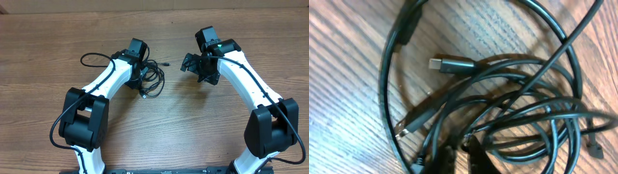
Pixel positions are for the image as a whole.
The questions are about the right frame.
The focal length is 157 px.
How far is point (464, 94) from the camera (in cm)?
11.7
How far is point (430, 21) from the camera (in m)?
0.097
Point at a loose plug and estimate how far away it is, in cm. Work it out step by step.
Location: (453, 64)
Endpoints: (428, 65), (477, 68)
Size in pixels = sqrt((477 - 428)**2 + (68 - 65)**2) = 49 px
True size ~ 3.2 cm
Distance from the camera = focal length * true size / size in pixels = 157 * 3.2 / 49 = 10.3 cm
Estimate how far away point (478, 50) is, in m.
0.109
